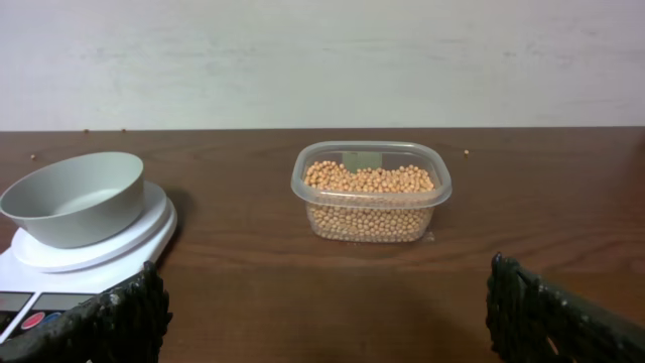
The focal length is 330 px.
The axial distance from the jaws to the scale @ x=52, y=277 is 16cm.
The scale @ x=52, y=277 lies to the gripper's left.
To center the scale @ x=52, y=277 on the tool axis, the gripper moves 24cm to the left and 13cm down.
